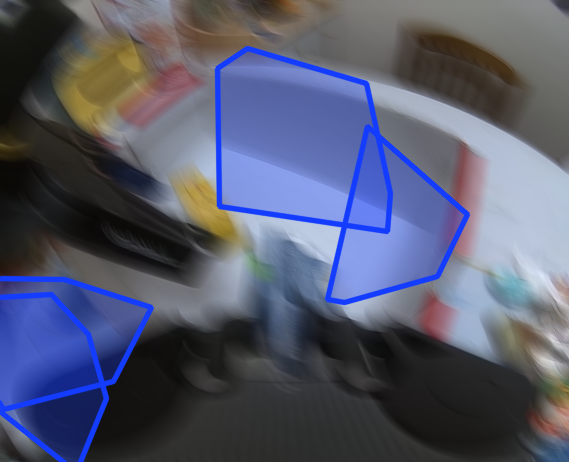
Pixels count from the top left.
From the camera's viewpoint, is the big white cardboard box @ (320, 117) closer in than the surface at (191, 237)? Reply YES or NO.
NO
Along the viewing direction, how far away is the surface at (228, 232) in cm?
about 22.6 centimeters
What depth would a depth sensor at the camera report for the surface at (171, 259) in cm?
about 11.7 centimeters
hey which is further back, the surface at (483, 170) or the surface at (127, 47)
the surface at (127, 47)
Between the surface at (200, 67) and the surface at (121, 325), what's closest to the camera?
the surface at (121, 325)
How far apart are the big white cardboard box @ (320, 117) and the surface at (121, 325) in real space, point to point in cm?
about 20.9 centimeters
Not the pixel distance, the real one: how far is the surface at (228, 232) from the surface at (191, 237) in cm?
about 8.8 centimeters
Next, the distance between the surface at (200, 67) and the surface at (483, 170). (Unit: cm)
about 36.7 centimeters
